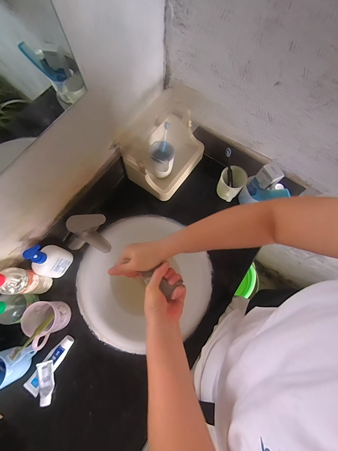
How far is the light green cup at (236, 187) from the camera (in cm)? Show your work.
Edges: (241, 168), (218, 196)
Physical size ≈ 12.3 cm
Apparent size = √((241 - 218)² + (196 - 168)²) = 36 px
Focal length ≈ 210 px
Depth = focal length × physical size / apparent size = 210 × 12.3 / 36 = 71.8 cm
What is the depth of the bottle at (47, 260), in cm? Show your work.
Edges: (22, 254), (70, 265)
Physical size ≈ 13.7 cm
Apparent size = √((70 - 22)² + (265 - 254)²) = 49 px
Depth = focal length × physical size / apparent size = 210 × 13.7 / 49 = 58.7 cm
